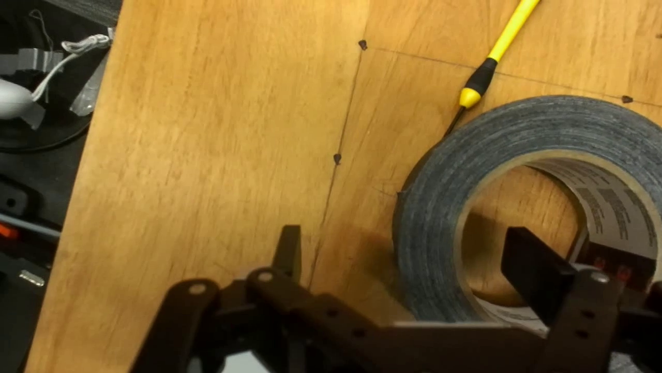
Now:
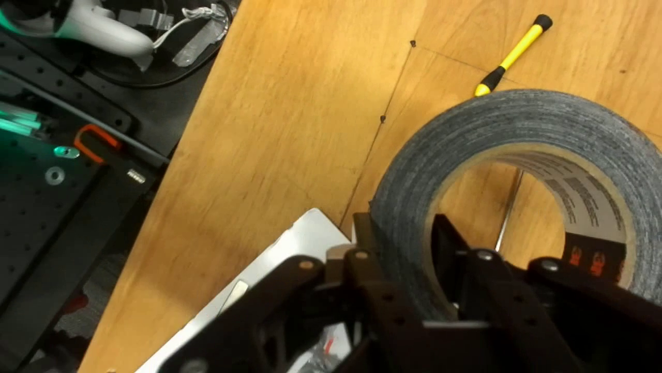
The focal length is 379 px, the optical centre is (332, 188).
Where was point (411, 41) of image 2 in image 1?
[360, 42]
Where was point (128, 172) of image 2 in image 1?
[20, 274]
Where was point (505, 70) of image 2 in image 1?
[496, 62]
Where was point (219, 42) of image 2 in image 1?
hidden
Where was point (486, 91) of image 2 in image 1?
[475, 97]
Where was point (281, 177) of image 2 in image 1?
[209, 263]
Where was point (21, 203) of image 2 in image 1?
out of view
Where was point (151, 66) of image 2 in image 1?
[44, 120]
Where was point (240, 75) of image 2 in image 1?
[130, 129]
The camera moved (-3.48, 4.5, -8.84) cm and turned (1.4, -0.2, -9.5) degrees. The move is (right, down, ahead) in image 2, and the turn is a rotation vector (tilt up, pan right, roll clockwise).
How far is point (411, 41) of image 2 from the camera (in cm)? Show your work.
Same point in image 1: (360, 42)
Lens distortion: small
With the camera's turn undone = (360, 42) rotated by (-1.4, 0.2, 9.5) degrees = (384, 59)
Disparity in x = 384 - 411 = -27 px
Pixels from centre = 384 - 332 = 52 px
Depth = (focal length × move right - pixels from centre × move ahead) / disparity = (379 × (-3.48) - 52 × (-8.84)) / (-27) = (-1318.92 - (-459.68)) / (-27) = -859.24 / (-27) = 31.8 cm
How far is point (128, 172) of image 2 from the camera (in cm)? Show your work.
Same point in image 1: (20, 274)
Lens distortion: small
With the camera's turn undone = (20, 274) rotated by (-1.4, 0.2, 9.5) degrees = (10, 231)
Disparity in x = 10 - 128 = -118 px
Pixels from centre = 10 - 332 = -322 px
Depth = (focal length × move right - pixels from centre × move ahead) / disparity = (379 × (-3.48) - (-322) × (-8.84)) / (-118) = (-1318.92 - 2846.48) / (-118) = -4165.4 / (-118) = 35.3 cm
